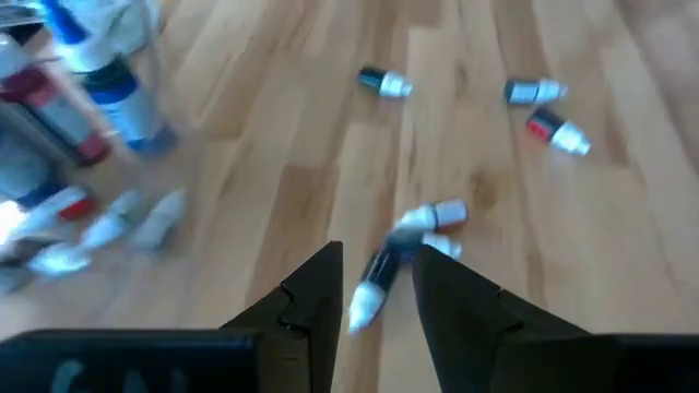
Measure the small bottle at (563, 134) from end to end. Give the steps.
True size ≈ 4.9 cm
Edge pixels: (531, 116), (589, 149)
Size in the image = √((589 − 531)² + (149 − 116)²) = 67 px
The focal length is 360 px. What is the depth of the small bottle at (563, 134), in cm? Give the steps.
Distance = focal length × true size / size in the image = 360 × 4.9 / 67 = 26.3 cm
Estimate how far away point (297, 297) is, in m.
0.069
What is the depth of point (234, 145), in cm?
29.6
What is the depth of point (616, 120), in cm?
29.6
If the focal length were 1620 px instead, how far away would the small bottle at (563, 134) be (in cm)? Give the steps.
Distance = focal length × true size / size in the image = 1620 × 4.9 / 67 = 118.5 cm
